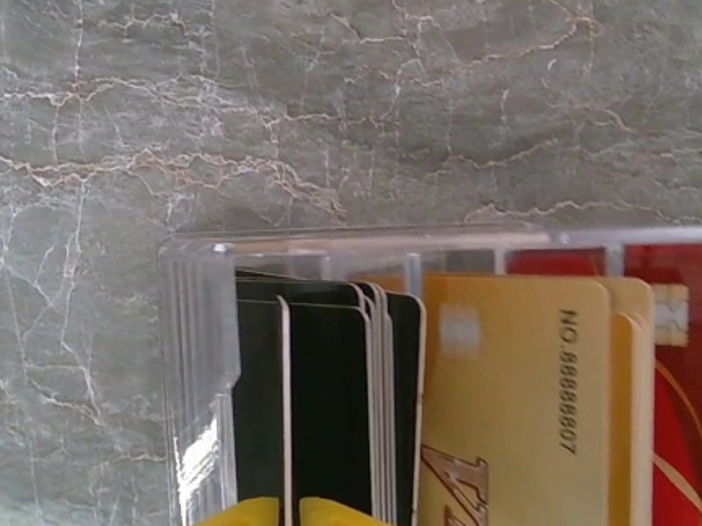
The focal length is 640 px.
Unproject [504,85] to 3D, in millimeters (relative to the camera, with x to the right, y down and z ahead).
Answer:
(38, -45, 166)

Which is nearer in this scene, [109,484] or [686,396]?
[686,396]

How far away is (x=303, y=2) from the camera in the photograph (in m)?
0.157

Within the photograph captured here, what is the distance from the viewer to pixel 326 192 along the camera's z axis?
0.160 meters

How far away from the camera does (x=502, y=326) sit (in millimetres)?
117

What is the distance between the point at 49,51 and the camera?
0.148 meters

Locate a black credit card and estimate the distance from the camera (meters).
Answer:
[290,394], 0.108 meters

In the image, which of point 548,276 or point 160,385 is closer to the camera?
point 548,276

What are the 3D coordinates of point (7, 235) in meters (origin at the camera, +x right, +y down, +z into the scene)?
(-0.084, -0.007, 0.148)

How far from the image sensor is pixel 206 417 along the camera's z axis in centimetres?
15.7

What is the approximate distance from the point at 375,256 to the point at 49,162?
83 mm

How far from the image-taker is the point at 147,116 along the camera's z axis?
0.501ft

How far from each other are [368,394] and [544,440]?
0.103 feet

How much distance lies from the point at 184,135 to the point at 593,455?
0.113 meters

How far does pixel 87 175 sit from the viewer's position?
0.151 meters

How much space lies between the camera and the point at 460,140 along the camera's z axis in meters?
0.165

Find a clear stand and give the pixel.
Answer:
[194, 378]

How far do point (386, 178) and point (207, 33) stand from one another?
0.056 meters
